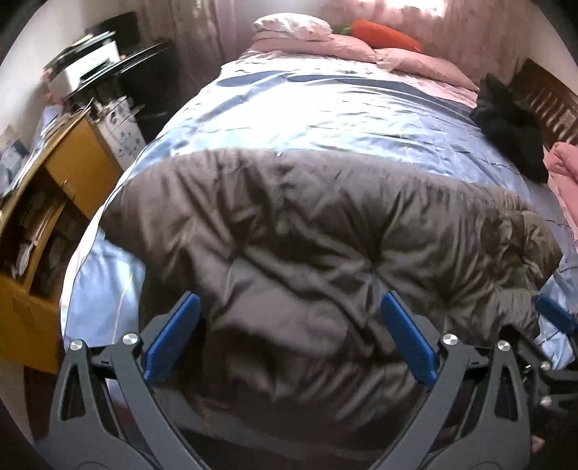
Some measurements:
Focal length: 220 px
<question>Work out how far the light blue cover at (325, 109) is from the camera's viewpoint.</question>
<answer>491mm</answer>
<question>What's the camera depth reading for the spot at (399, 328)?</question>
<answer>88mm</answer>
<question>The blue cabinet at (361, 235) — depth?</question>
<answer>I don't see a blue cabinet.</answer>
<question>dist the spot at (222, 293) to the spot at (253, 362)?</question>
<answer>46mm</answer>
